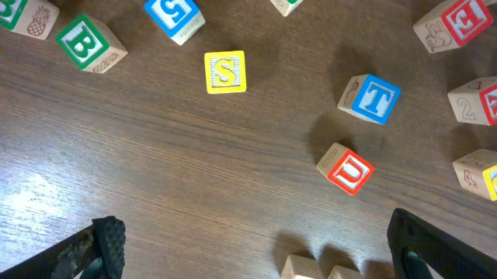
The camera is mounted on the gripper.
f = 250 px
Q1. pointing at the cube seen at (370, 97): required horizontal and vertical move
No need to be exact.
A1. Shift it 4 in right and 1 in up.

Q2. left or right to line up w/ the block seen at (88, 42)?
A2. Left, judging by the image.

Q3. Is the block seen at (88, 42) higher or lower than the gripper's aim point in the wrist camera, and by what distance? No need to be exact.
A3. Go 2 in up.

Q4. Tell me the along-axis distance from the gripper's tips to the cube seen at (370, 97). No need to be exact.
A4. 5 in.

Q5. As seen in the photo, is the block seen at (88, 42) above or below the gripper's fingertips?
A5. The block seen at (88, 42) appears above the gripper's fingertips in the photo.

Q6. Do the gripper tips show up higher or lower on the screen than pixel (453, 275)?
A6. The gripper tips are higher in the shot.

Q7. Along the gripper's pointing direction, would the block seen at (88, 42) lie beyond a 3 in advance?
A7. Yes

